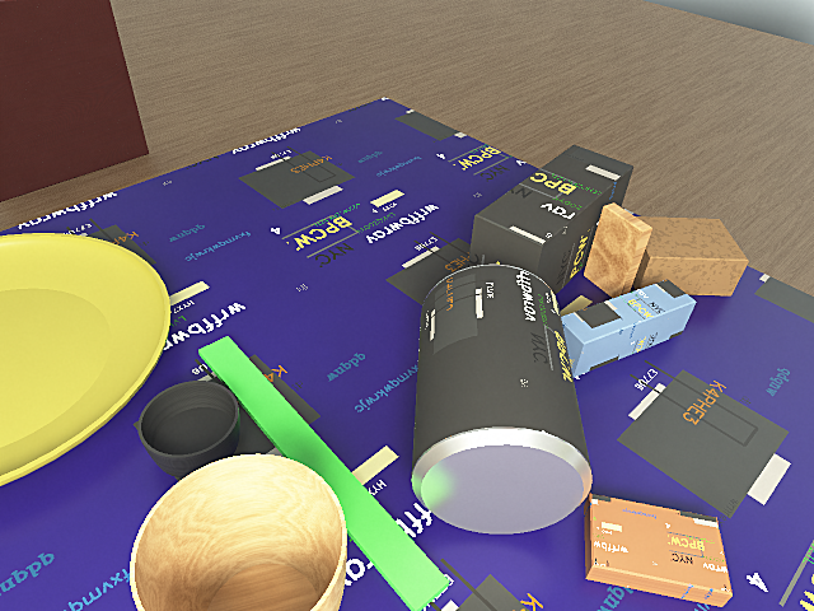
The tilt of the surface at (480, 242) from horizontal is 90 degrees.
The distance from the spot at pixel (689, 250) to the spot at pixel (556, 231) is 4 in.
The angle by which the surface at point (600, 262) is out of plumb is 0 degrees.
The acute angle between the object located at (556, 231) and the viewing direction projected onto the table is 37 degrees.
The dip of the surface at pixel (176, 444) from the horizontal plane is 0 degrees.
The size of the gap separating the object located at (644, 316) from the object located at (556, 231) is 1 in.
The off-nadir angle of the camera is 49 degrees.
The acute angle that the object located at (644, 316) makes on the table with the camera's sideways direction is 27 degrees.
